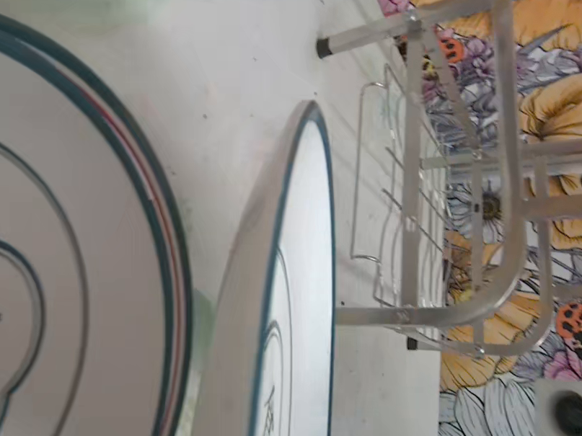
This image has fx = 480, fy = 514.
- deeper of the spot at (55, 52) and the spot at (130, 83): The spot at (130, 83)
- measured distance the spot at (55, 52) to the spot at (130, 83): 7.6 cm
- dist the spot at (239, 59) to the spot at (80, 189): 18.8 cm
